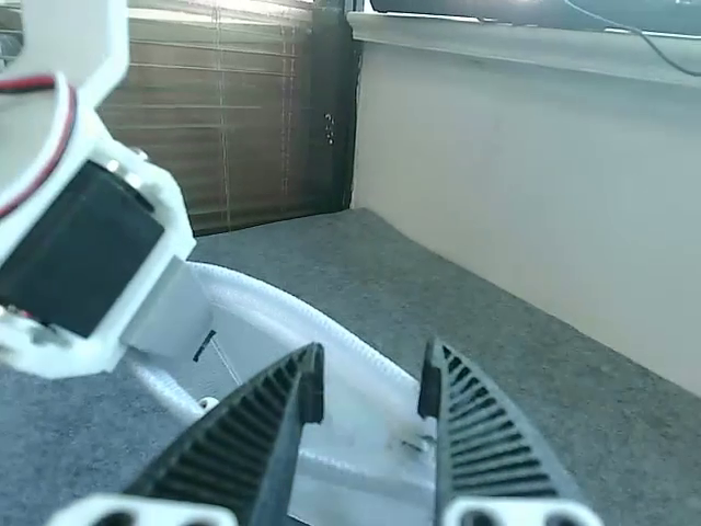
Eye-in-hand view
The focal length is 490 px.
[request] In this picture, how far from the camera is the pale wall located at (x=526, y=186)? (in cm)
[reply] 55.7 centimeters
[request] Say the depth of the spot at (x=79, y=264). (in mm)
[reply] 137 millimeters
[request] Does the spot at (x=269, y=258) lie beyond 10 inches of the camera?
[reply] yes
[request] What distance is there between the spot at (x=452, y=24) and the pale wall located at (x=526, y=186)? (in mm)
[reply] 214 millimeters
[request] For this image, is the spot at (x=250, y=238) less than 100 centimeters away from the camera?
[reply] yes
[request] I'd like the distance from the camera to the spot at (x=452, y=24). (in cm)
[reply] 58.8 centimeters
